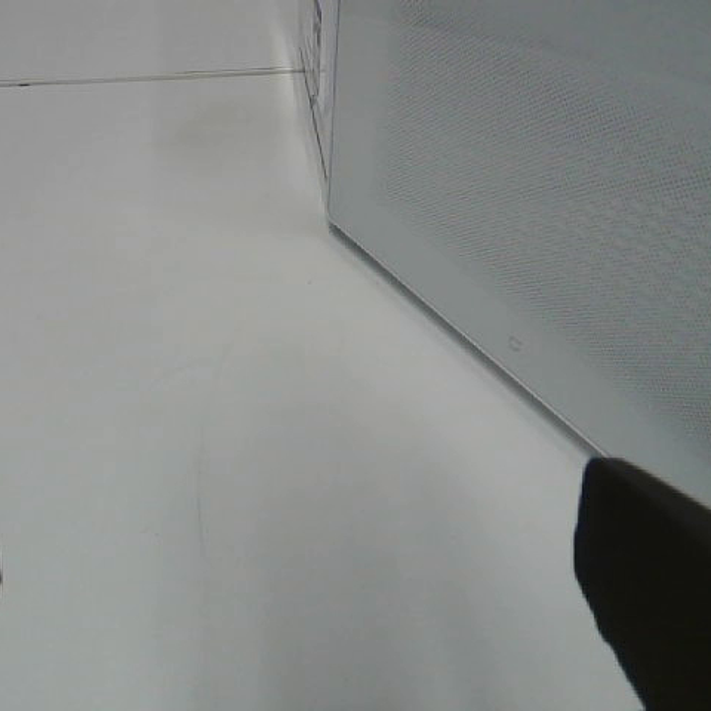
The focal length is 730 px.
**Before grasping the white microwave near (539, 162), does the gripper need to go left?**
no

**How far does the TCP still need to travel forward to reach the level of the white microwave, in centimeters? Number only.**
26.1

